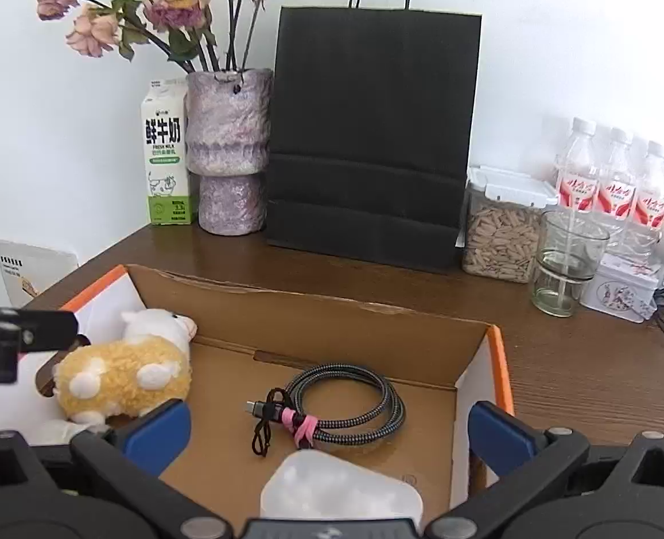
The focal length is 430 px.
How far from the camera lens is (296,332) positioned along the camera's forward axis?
0.348m

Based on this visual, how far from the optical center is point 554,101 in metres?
0.499

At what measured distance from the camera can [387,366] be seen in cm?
34.0

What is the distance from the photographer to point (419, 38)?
1.419ft

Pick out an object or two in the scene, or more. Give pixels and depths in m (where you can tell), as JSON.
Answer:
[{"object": "coiled braided cable", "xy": [342, 399]}, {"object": "table", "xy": [617, 376], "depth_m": 0.353}, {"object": "empty glass", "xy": [566, 267]}, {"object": "pale plastic lidded container", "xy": [339, 485], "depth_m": 0.162}]

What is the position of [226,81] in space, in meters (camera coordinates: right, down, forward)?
(-0.134, -0.244, 0.500)

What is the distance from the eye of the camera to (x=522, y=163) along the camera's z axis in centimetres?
55.2

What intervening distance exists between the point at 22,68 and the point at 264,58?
64.3 cm

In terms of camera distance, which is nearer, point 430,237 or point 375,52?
point 375,52

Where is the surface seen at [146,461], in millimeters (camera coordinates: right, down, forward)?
(-47, 48, 93)

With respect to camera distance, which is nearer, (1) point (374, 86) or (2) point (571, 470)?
(2) point (571, 470)

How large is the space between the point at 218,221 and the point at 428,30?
0.387 m

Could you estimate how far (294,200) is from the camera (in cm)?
55.5

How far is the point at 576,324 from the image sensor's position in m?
0.439

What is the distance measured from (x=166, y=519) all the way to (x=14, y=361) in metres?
0.112

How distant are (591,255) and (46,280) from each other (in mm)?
1187

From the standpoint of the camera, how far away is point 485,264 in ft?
1.717
